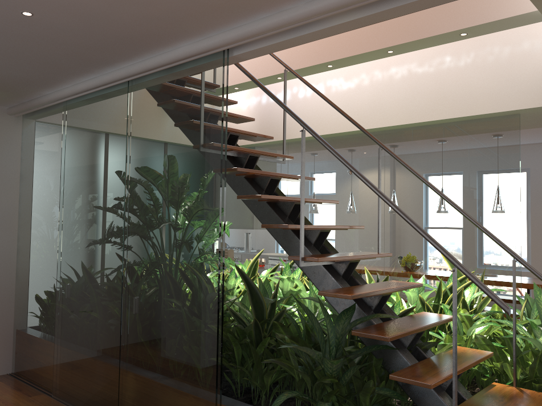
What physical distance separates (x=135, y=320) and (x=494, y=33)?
348cm

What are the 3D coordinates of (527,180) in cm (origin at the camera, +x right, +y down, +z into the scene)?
(420, -37, 830)

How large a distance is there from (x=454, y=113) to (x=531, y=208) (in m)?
4.83

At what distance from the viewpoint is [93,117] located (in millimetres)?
3624

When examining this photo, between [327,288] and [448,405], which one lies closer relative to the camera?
[448,405]

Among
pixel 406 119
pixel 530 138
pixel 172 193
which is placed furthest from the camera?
pixel 530 138

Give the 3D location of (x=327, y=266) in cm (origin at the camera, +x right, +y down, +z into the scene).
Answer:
(32, 36, 286)

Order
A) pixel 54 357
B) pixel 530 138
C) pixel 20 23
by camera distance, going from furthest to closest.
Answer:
pixel 530 138 > pixel 54 357 > pixel 20 23

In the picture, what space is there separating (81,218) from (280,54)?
2.24 m

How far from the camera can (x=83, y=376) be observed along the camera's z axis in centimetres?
355

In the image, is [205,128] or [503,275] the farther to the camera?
[503,275]

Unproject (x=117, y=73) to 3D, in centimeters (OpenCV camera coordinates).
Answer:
(-99, -84, 324)

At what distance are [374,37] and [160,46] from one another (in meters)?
1.81

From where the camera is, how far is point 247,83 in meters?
4.87

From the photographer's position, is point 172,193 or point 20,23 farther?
point 172,193

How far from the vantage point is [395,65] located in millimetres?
4625

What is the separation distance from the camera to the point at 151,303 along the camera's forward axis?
3.06 m

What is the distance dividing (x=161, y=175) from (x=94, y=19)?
3.14 feet

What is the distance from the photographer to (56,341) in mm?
3846

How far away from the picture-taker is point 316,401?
8.19 ft

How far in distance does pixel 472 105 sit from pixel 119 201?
288cm

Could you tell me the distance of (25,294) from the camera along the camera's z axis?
4333 millimetres

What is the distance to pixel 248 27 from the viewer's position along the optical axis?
2457 millimetres
